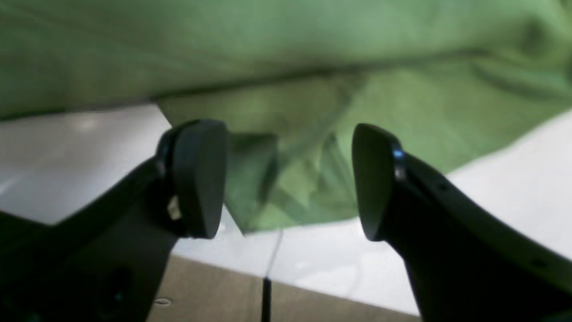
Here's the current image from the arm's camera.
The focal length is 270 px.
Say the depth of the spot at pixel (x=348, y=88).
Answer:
about 17.9 cm
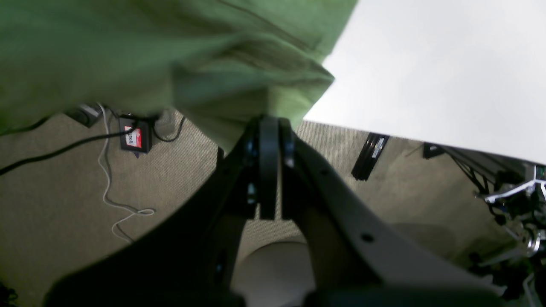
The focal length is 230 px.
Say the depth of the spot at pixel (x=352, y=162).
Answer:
about 112.6 cm
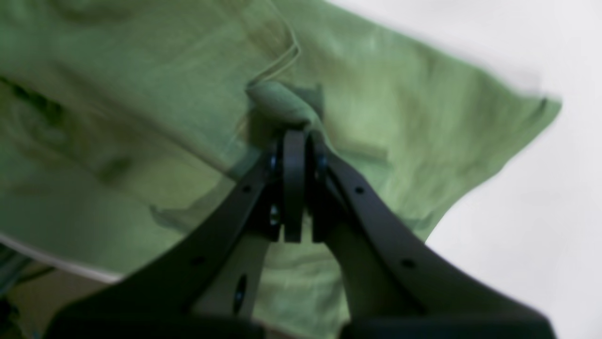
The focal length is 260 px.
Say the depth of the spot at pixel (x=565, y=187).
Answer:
about 17.6 cm
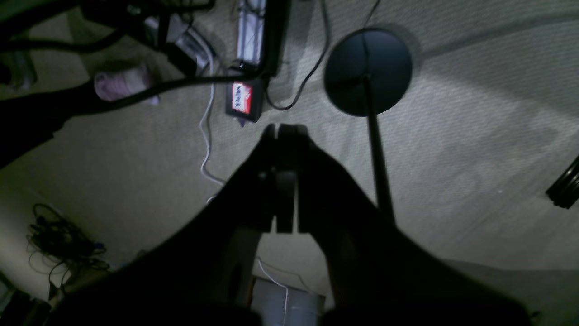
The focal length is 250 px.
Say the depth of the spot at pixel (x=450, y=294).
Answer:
about 4.7 cm
